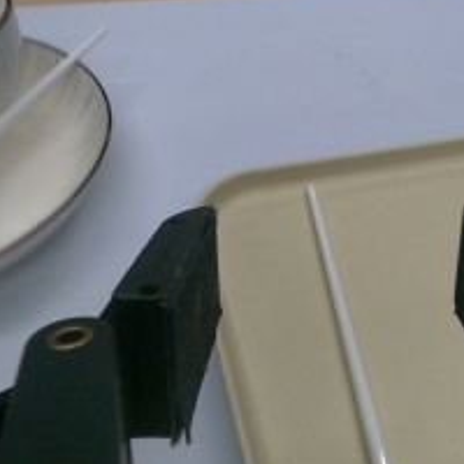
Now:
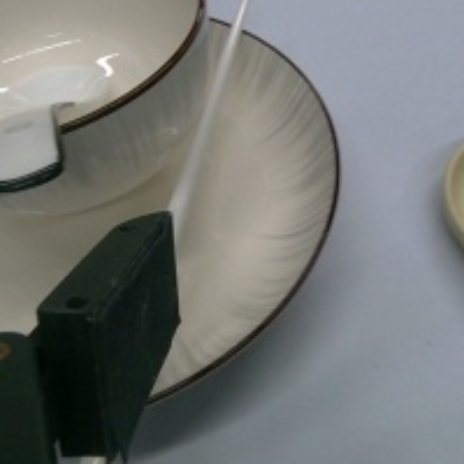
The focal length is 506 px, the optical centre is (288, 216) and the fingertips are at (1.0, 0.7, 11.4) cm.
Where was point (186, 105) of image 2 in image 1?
out of view
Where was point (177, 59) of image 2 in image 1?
out of view
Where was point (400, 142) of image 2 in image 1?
[194, 170]
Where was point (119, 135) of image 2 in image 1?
out of view
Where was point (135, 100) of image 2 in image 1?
out of view
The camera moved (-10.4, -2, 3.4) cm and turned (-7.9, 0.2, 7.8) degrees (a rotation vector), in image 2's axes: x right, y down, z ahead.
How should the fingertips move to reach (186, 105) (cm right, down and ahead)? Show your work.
Same point in image 1: out of view, so can't triangulate
Depth by eye ≈ 15.9 cm
Right of the camera = (x - centre x) × depth / focal length = (186 - 288) × 15.9 / 506 = -3.2 cm
Down from the camera = (y - centre y) × depth / focal length = (105 - 216) × 15.9 / 506 = -3.5 cm
Offset = (right, down, depth) - fingertips = (-3.2, -3.5, 15.9) - (1.0, 0.7, 11.4) = (-4.2, -4.2, 4.5) cm
If I closed now, would that point be between the fingertips? no
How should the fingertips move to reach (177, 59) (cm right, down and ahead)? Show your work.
Same point in image 1: out of view, so can't triangulate
Depth by eye ≈ 14.3 cm
Right of the camera = (x - centre x) × depth / focal length = (177 - 288) × 14.3 / 506 = -3.1 cm
Down from the camera = (y - centre y) × depth / focal length = (59 - 216) × 14.3 / 506 = -4.4 cm
Offset = (right, down, depth) - fingertips = (-3.1, -4.4, 14.3) - (1.0, 0.7, 11.4) = (-4.1, -5.1, 2.9) cm
If I closed now, would that point be between the fingertips? no
